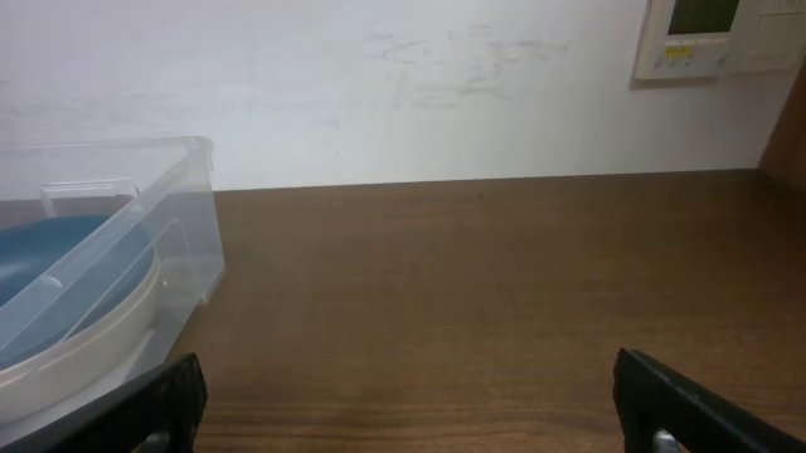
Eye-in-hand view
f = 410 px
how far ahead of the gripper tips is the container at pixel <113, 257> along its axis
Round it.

14 cm.

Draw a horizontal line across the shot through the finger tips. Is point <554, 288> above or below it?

Above.

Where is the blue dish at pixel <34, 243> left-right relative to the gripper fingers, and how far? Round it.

Left 34 cm.

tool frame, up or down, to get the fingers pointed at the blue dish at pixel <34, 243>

Down.

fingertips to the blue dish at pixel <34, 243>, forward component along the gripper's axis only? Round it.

26 cm.

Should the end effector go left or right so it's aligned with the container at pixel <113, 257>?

Left.

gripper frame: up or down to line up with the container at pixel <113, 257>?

Down.

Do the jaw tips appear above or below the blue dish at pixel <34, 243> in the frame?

Below.

